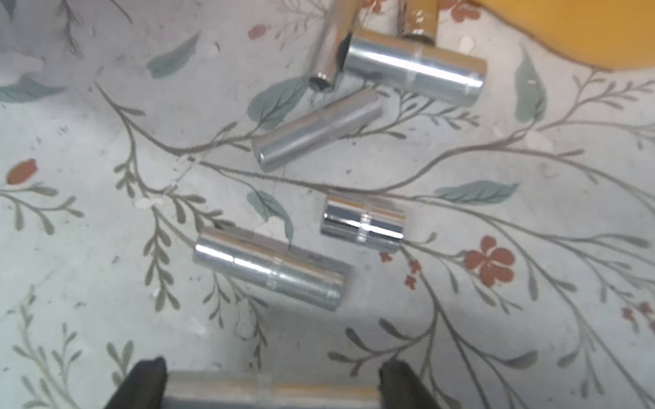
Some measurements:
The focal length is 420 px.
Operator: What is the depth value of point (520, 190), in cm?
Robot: about 16.0 centimeters
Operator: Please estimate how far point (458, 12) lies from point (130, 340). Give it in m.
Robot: about 0.169 meters
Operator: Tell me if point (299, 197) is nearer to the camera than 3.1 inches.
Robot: no
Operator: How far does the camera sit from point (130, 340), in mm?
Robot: about 132 millimeters
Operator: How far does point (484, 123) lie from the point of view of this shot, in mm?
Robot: about 165 millimeters
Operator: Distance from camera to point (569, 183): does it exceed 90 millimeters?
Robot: yes
